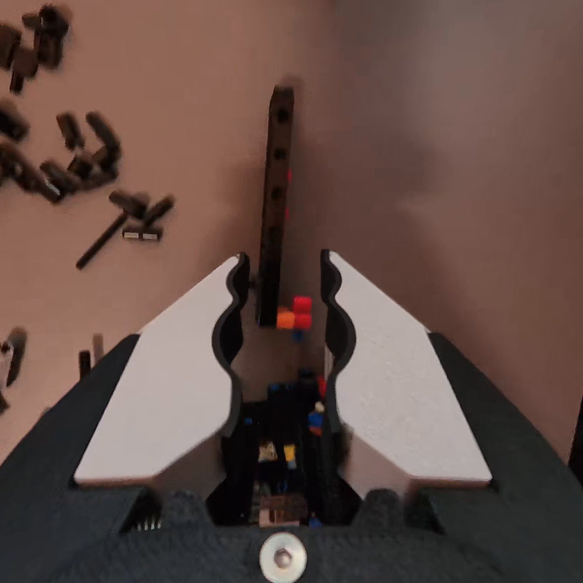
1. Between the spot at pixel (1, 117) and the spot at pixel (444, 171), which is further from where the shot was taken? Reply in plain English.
The spot at pixel (444, 171).
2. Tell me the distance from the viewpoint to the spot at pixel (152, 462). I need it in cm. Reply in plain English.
The camera is 6.4 cm from the spot at pixel (152, 462).
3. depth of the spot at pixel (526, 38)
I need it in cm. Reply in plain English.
I'd estimate 19.5 cm.
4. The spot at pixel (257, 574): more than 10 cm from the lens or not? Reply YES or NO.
NO
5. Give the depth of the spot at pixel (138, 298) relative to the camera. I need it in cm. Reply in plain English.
Around 18.0 cm.
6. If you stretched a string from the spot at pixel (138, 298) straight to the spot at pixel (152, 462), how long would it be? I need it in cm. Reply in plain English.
I'd say 12.9 cm.
